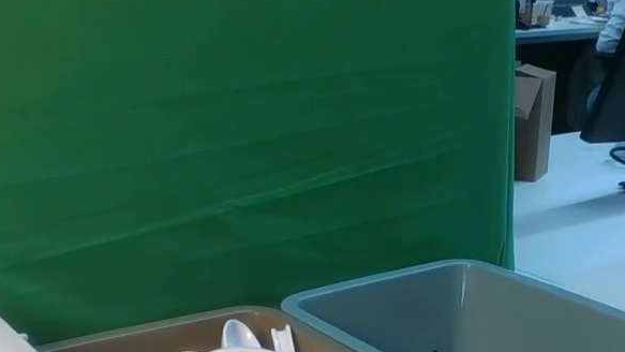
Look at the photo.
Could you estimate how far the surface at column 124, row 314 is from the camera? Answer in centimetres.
About 73.5 centimetres from the camera.
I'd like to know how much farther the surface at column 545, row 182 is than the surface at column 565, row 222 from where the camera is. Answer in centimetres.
The surface at column 545, row 182 is 23.8 centimetres farther back.
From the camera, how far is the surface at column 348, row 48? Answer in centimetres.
The depth is 80.5 centimetres.
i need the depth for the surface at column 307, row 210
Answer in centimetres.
It's roughly 81.9 centimetres from the lens.
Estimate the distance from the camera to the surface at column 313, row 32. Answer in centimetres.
Roughly 78.1 centimetres from the viewpoint.
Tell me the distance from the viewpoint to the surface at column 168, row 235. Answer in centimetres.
Around 74.3 centimetres.
